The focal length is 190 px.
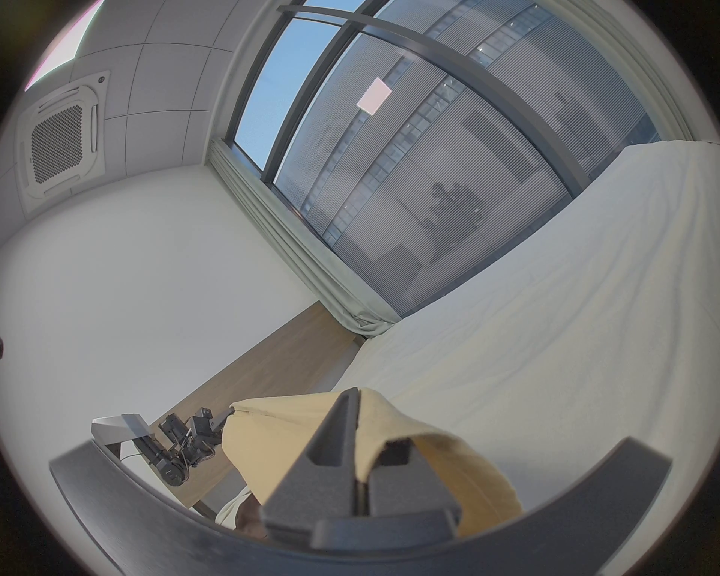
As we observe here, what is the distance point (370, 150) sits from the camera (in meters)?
1.021

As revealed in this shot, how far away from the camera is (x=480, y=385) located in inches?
13.30

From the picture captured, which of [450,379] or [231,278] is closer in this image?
[450,379]

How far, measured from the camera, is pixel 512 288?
512 millimetres

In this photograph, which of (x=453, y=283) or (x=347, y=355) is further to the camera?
(x=347, y=355)

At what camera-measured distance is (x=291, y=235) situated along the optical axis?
4.352 feet

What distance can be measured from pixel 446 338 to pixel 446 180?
0.817m

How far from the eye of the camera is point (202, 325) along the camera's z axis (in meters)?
0.922

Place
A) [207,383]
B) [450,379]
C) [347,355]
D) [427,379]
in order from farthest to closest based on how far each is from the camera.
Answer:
[347,355]
[207,383]
[427,379]
[450,379]

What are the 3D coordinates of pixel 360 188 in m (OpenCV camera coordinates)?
(0.007, -0.637, 1.153)

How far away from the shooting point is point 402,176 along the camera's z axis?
100.8cm

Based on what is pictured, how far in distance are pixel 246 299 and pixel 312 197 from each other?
86.1 centimetres

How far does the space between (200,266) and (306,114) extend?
1301mm

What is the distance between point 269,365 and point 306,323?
1.203 feet

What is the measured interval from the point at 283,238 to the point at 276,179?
592 millimetres

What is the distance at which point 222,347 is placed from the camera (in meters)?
0.922

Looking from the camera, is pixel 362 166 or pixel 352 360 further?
pixel 352 360

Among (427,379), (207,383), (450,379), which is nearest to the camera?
(450,379)

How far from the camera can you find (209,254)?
1.168 metres

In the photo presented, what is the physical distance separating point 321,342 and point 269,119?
6.107 feet

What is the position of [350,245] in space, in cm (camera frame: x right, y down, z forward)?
(-6.4, -31.0, 136.0)

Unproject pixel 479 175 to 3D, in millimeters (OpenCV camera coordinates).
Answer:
(610, -579, 817)

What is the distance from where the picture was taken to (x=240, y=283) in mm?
1190
